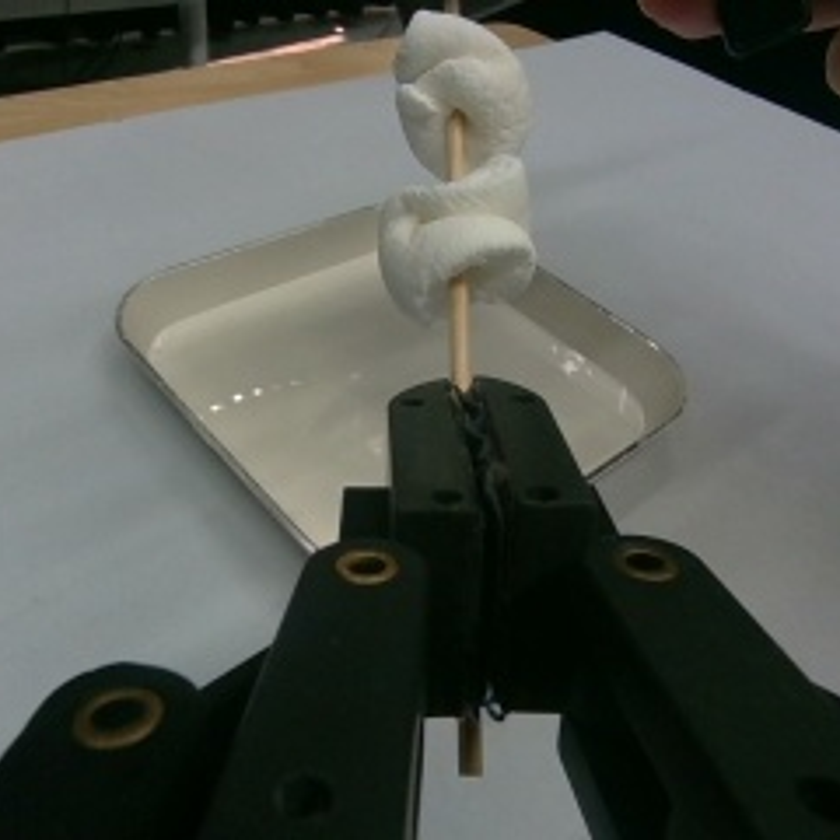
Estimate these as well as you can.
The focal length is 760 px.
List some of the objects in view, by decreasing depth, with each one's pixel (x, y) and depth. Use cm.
- white metal tray: [288, 355], 26.7 cm
- white marshmallow: [446, 64], 16.4 cm

